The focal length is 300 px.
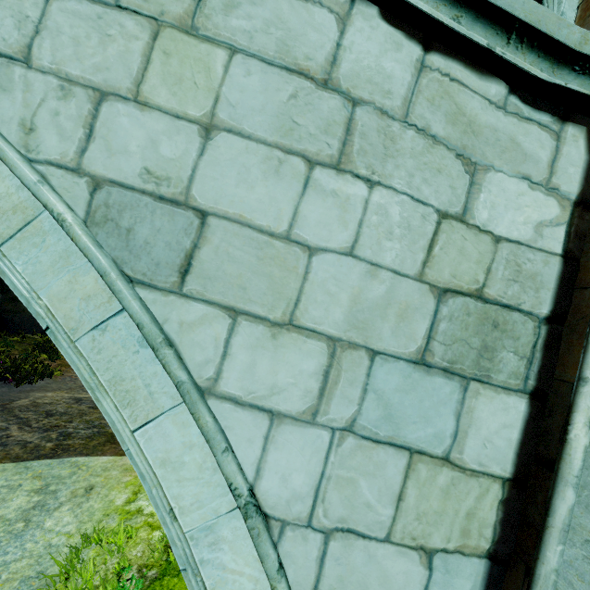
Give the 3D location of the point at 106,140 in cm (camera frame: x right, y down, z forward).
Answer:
(-91, -75, 144)

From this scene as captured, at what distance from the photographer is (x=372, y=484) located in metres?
1.47

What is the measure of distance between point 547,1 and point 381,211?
6.23 feet

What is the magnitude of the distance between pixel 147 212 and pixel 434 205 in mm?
1458

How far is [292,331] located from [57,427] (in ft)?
29.7

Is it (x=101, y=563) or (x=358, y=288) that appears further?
(x=101, y=563)

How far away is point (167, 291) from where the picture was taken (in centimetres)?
145

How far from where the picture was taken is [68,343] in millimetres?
1365

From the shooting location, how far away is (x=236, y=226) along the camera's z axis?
4.85 feet

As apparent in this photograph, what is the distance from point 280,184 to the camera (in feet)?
4.92

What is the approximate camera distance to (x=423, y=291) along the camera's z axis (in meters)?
1.53

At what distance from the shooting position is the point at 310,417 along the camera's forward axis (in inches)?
58.2

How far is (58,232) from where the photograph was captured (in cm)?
139

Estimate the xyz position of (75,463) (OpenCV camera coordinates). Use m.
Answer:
(-4.58, 3.52, 6.19)

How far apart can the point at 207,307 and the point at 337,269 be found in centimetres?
68

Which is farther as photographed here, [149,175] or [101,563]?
[101,563]

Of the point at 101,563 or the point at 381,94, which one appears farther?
the point at 101,563

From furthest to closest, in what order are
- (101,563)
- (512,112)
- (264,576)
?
(101,563), (512,112), (264,576)

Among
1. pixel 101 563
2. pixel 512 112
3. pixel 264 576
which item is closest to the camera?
pixel 264 576

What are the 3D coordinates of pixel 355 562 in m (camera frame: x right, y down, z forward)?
(0.30, 1.31, 1.45)

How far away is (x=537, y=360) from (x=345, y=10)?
2112 mm

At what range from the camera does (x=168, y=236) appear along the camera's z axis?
4.76 ft

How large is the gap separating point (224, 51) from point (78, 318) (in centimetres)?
150
